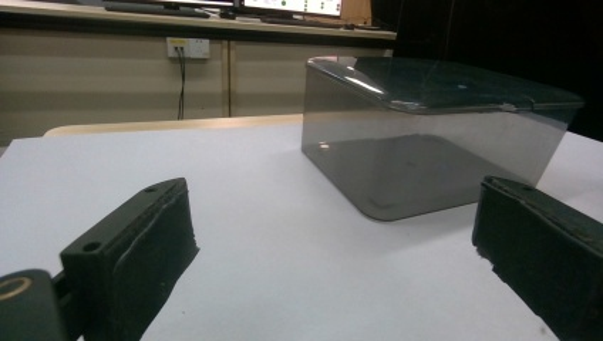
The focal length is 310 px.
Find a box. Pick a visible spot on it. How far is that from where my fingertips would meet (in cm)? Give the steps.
Where the fingertips would meet: pixel (328, 191), depth ≈ 11.4 cm
Box: pixel (420, 125), depth ≈ 21.7 cm
Ahead = object depth − fingertip depth = 21.7 − 11.4 = 10.3 cm
Right of the fingertips ≈ 7.3 cm
Down from the fingertips ≈ -3.9 cm
Distance = √(ahead² + right² + down²) = √(10.3² + 7.3² + (-3.9)²) = 13.2 cm
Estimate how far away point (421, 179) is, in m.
0.246
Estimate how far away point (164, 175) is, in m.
0.290
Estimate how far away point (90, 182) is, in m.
0.270
